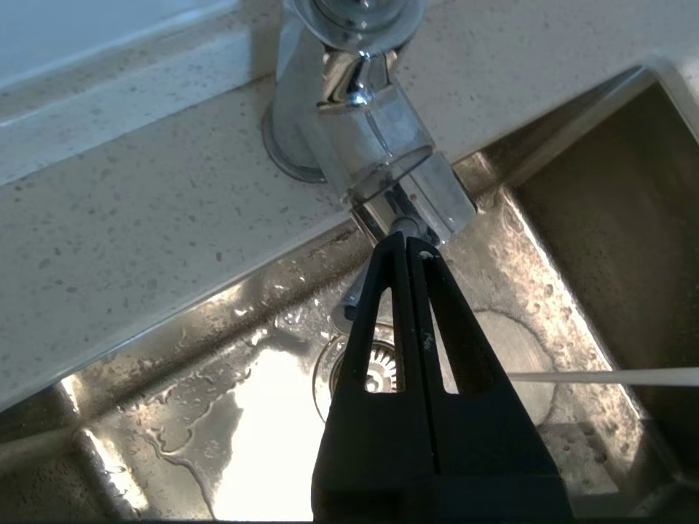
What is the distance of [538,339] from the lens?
1.597ft

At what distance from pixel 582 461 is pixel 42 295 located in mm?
497

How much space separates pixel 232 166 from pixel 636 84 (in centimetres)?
29.7

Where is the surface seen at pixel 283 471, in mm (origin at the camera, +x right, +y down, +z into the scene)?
(-58, 190, 426)

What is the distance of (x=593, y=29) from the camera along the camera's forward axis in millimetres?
342

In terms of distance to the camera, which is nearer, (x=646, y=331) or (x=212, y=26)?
(x=212, y=26)

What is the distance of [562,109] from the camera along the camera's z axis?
13.10 inches

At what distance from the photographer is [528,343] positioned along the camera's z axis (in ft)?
1.592

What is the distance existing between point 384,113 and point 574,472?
17.79 inches

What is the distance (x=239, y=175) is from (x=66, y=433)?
28.3 cm

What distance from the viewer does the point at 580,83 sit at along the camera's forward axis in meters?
0.316

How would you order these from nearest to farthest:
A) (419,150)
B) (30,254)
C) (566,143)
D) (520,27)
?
1. (419,150)
2. (30,254)
3. (520,27)
4. (566,143)

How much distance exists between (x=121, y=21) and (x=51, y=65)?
3.8cm

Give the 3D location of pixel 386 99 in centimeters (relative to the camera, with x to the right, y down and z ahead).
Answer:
(1.5, -6.4, 18.5)

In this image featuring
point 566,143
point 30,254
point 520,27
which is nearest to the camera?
point 30,254

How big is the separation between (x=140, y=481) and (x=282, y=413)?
0.130m

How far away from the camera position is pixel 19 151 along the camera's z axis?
0.768ft

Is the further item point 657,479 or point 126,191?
point 657,479

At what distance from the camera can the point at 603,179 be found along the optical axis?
403mm

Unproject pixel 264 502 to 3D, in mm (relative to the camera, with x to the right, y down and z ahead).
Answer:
(-75, 215, 420)

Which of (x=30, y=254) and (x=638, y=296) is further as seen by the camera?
(x=638, y=296)

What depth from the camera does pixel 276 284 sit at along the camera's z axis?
44.2 cm

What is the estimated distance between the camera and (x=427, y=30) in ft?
1.065
